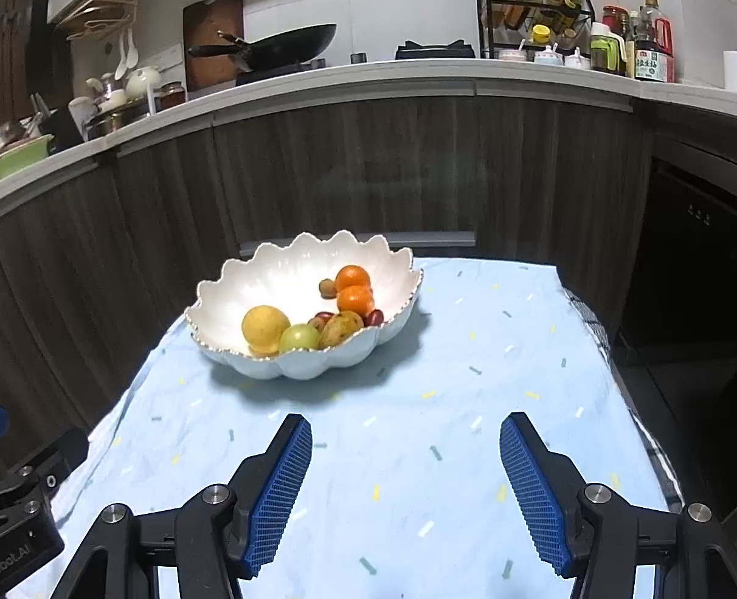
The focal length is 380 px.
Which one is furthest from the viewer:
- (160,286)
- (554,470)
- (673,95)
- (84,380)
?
(160,286)

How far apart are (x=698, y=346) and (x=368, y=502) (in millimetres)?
645

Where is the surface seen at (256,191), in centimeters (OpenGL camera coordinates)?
(-26.6, 25.3, -83.0)

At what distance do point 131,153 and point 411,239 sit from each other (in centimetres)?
78.4

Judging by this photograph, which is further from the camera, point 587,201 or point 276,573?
point 587,201

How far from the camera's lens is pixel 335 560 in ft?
0.696

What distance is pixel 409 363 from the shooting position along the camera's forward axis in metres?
0.388

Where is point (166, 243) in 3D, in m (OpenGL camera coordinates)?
(-0.568, 0.162, -0.939)

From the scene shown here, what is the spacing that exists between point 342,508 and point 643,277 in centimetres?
80.8

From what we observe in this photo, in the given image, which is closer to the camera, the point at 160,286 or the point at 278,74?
the point at 278,74

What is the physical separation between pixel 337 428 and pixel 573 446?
8.20 inches

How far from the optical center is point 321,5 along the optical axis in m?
1.003

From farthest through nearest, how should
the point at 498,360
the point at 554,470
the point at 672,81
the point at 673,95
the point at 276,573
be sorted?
the point at 672,81, the point at 673,95, the point at 498,360, the point at 276,573, the point at 554,470

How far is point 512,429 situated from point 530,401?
24.3 centimetres

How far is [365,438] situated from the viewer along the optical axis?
1.018 ft

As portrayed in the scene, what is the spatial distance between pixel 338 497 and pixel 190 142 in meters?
0.852

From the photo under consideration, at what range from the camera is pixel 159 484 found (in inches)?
10.68

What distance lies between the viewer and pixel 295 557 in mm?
215

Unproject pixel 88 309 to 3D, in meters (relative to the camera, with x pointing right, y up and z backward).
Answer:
(-0.747, -0.014, -0.791)

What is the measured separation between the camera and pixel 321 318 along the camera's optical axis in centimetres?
43.4

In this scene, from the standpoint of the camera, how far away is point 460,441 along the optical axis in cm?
29.2

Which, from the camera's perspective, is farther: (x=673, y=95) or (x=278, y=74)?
(x=278, y=74)

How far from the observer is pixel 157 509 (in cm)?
24.9
